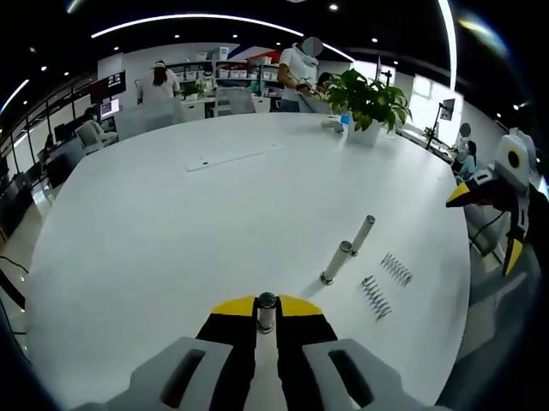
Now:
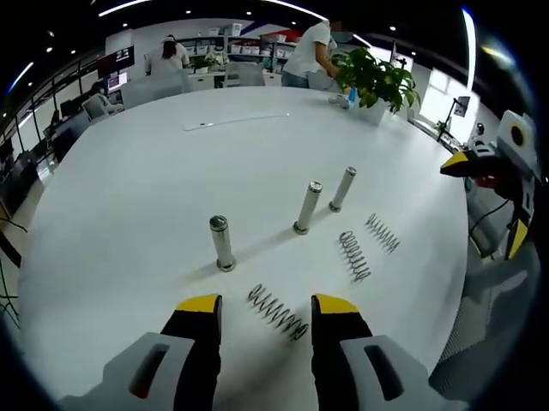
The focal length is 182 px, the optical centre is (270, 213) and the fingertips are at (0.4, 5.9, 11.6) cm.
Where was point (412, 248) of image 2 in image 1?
[422, 277]
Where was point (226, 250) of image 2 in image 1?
[269, 318]
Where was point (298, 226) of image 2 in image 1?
[325, 277]
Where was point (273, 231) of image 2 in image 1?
[301, 286]
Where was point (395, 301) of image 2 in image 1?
[412, 329]
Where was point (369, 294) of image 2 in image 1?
[390, 330]
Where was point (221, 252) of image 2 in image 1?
[264, 320]
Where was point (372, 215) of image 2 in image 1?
[387, 254]
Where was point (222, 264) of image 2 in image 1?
[262, 327]
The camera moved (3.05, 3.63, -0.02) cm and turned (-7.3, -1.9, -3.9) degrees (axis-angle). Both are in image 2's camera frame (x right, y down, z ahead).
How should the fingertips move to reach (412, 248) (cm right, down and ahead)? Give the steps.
In image 1: (422, 277)
Lens distortion: too large to triangulate
Depth ~ 18.4 cm
Right of the camera ~ 18.8 cm
Down from the camera ~ 4.7 cm
Offset = (right, down, depth) - fingertips = (18.8, 4.7, 18.4) - (0.4, 5.9, 11.6) = (18.4, -1.2, 6.8) cm
Between the fingers? no
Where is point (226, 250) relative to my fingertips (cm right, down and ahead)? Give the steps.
In image 1: (269, 318)
Lens distortion: large, but it has little effect on this depth
Without the rotation = (269, 318) rotated by (7.3, 1.9, 3.9) degrees = (269, 289)
Disparity in x = 269 - 226 = 43 px
Pixels from centre = 269 - 270 = -1 px
Depth = (focal length * move right - pixels from centre * move ahead) / disparity = (182 * 3.05 - (-1) * (-0.02)) / 43 = (555.1 - 0.02) / 43 = 555.08 / 43 = 12.9 cm
Right of the camera = (x - centre x) * depth / focal length = (226 - 270) * 12.9 / 182 = -3.1 cm
Down from the camera = (y - centre y) * depth / focal length = (250 - 213) * 12.9 / 182 = 2.6 cm
Offset = (right, down, depth) - fingertips = (-3.1, 2.6, 12.9) - (0.4, 5.9, 11.6) = (-3.5, -3.3, 1.3) cm
Between the fingers? no
